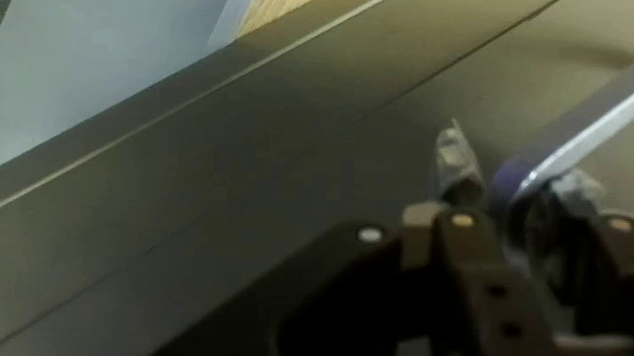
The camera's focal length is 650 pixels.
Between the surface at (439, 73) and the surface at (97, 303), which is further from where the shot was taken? surface at (439, 73)
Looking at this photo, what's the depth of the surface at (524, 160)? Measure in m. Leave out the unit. 0.151
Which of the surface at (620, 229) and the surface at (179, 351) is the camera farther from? surface at (620, 229)
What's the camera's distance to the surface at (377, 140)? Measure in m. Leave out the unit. 0.235
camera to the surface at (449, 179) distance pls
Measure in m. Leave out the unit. 0.151
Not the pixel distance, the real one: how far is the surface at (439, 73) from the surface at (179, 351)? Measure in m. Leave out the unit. 0.188
